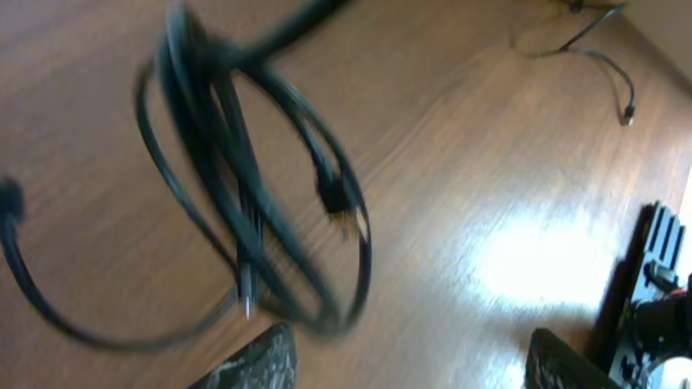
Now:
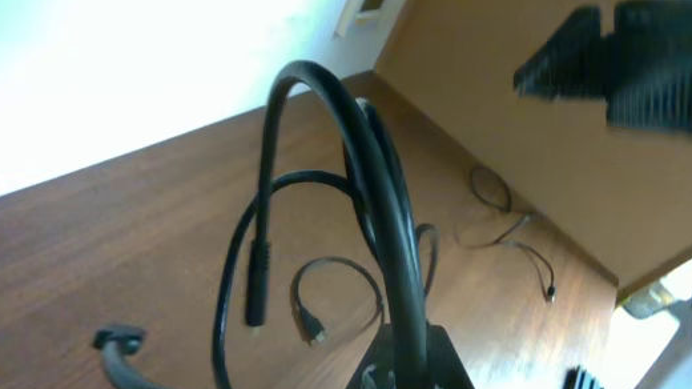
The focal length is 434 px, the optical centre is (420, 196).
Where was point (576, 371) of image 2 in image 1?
[654, 207]
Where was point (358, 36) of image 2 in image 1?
out of view
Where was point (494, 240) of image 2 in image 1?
[560, 46]
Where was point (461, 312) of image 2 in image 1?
[517, 137]
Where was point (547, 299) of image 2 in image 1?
[623, 122]
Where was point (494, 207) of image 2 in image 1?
[561, 2]
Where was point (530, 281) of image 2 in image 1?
[603, 100]
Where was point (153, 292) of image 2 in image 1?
[107, 113]
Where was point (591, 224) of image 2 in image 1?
[688, 26]
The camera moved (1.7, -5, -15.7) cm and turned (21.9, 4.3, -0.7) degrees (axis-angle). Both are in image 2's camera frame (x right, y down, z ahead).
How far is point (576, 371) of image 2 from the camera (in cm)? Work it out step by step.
Match in image 1: (654, 207)
Lens distortion: small
With the camera's turn undone = (654, 207) rotated by (-21.9, -4.3, 0.7) degrees = (630, 382)
Parallax in x = 630 − 576 = 54 px
Pixels from centre = 630 − 420 = 210 px
Depth = (focal length × move right − pixels from centre × move ahead) / parallax = (434 × 1.7 − 210 × (-15.7)) / 54 = (737.8 − (-3297)) / 54 = 4034.8 / 54 = 74.7 cm
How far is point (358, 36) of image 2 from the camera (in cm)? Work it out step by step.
Match in image 1: out of view, so can't triangulate
Estimated depth ≈ 93.4 cm
